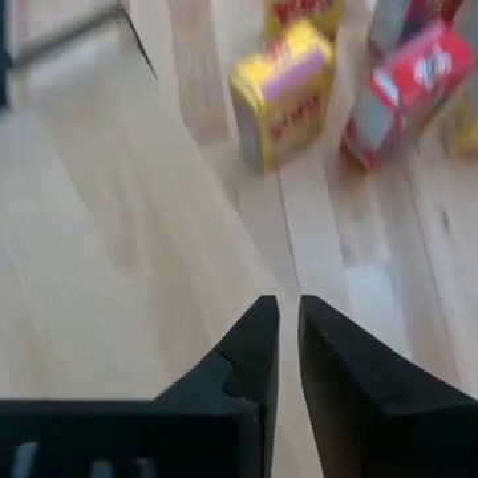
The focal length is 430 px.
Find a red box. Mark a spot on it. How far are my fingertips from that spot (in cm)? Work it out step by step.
Where the fingertips would meet: pixel (290, 315), depth ≈ 10.9 cm
Red box: pixel (409, 85), depth ≈ 29.6 cm
Ahead = object depth - fingertip depth = 29.6 - 10.9 = 18.7 cm
Right of the fingertips ≈ 10.1 cm
Down from the fingertips ≈ -12.7 cm
Total distance = sqrt(ahead^2 + right^2 + down^2) = sqrt(18.7^2 + 10.1^2 + (-12.7)^2) = 24.8 cm
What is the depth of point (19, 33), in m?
0.482
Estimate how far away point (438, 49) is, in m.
0.300
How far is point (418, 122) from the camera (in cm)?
35.3
